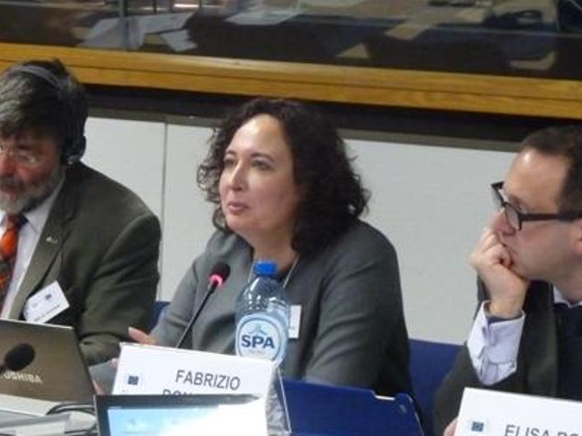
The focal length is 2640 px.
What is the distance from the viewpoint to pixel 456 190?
26.9ft

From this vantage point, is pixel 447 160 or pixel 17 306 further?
pixel 447 160

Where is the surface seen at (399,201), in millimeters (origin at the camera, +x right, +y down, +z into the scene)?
(342, -53, 8320)

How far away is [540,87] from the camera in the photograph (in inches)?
310

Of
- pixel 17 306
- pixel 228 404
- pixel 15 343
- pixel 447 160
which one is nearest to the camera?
pixel 228 404

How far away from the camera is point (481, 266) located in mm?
5212

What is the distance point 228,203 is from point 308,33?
2.74 m

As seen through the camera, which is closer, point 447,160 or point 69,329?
point 69,329

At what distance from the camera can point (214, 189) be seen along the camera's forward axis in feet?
19.7

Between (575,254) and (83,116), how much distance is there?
5.71 ft

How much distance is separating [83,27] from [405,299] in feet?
4.59

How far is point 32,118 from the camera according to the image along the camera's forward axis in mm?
6074

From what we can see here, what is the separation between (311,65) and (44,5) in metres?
1.01

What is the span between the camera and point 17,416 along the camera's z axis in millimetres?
4738

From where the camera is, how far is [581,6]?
7854mm

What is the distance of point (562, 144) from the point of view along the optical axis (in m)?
5.02

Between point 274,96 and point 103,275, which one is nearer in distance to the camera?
point 103,275

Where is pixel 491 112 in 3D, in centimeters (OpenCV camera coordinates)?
(60, -32, 797)

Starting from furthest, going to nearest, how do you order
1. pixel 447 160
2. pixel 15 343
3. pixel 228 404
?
pixel 447 160 → pixel 15 343 → pixel 228 404

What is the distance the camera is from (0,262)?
20.3 feet

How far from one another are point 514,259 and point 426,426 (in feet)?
1.70

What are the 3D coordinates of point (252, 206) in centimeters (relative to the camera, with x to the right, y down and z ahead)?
(-8, -2, 558)

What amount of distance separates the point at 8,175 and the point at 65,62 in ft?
8.41
